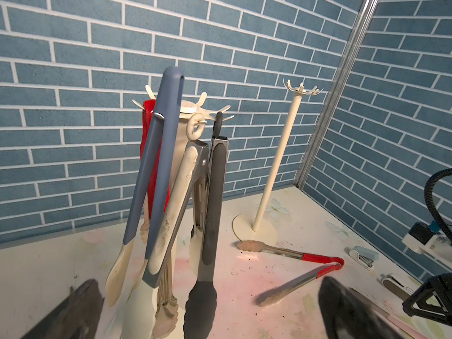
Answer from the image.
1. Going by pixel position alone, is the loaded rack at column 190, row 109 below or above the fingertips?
above
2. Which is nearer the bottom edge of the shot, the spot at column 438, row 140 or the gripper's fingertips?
the gripper's fingertips
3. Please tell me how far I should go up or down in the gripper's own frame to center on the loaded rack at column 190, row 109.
up: 1.3in
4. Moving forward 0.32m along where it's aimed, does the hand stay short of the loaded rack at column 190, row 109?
no
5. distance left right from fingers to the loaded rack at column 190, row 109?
left: 0.7in
